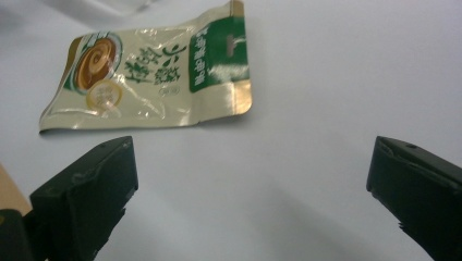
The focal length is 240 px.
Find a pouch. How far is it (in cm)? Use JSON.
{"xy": [153, 70], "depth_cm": 20.7}
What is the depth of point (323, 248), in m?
0.126
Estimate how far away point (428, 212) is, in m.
0.065
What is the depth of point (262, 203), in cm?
14.1
